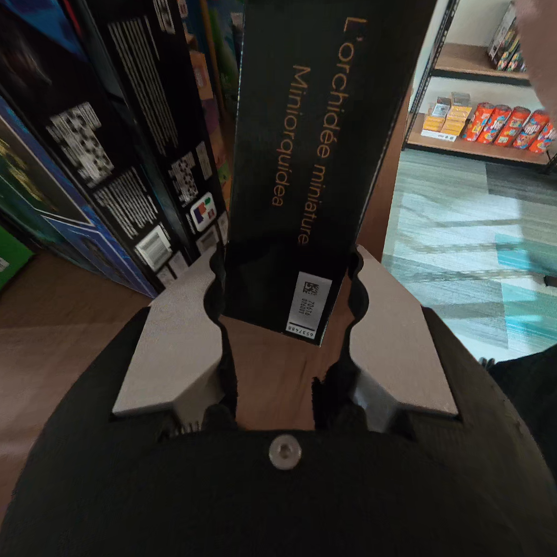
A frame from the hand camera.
> how far away is the point at [494, 202] from the point at [329, 338]
[meters] Roughly is fine.
approximately 2.52 metres
> Which of the point at [220, 65] and the point at [329, 338] is at the greater distance from the camera?
the point at [220, 65]
> Which one is farther, camera-wise: the point at [446, 139] or the point at [167, 457]?
the point at [446, 139]
> Could you estimate how far the point at [399, 0] is from the camera in meters? Roughly is fine.
approximately 0.07 metres
> Which lies at a shorter distance from the camera: the point at [506, 385] or the point at [494, 202]?
the point at [506, 385]
> How much is the distance from the point at [220, 65] to the point at [167, 457] in meters? Roughly is fine.
approximately 0.53 metres
